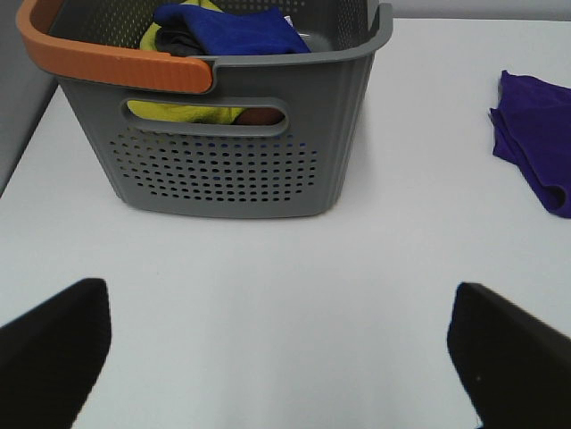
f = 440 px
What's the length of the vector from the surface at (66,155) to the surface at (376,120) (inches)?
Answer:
14.2 in
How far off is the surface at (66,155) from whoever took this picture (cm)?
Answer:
50.7 cm
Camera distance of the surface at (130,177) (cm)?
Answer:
39.8 cm
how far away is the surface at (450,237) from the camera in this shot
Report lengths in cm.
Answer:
41.5 cm
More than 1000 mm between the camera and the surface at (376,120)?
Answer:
no
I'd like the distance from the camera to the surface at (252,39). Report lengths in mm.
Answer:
449 mm
